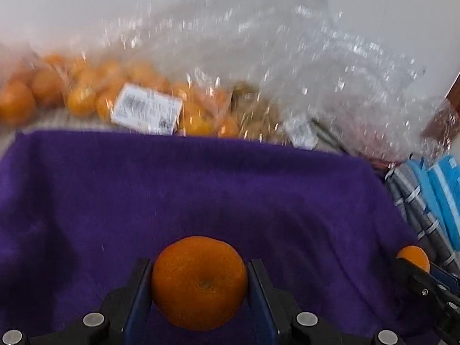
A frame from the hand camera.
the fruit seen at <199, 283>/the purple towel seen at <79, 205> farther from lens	purple towel
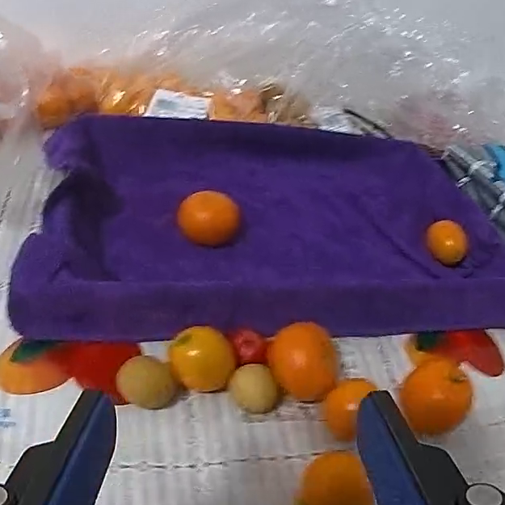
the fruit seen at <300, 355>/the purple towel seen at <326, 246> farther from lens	purple towel
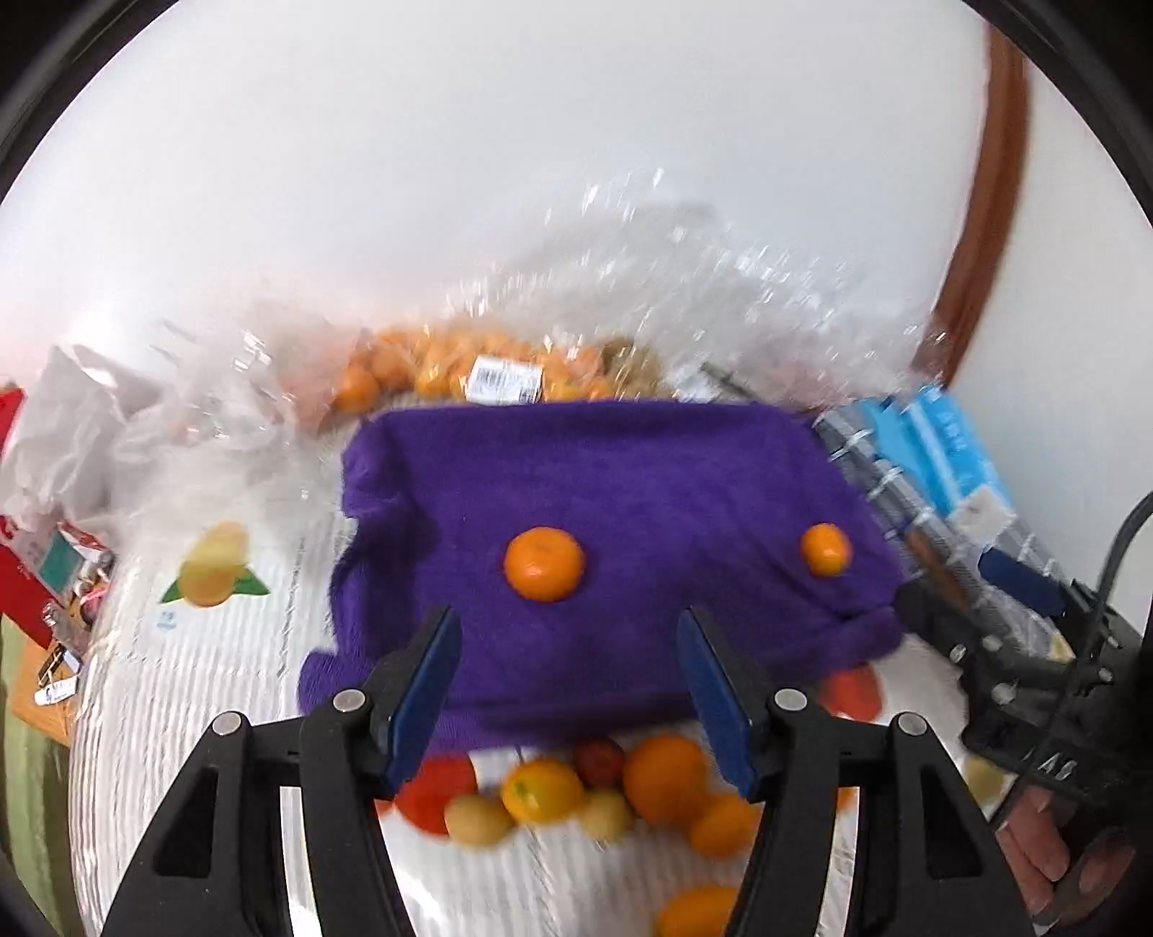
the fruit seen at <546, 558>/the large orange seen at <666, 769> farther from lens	fruit
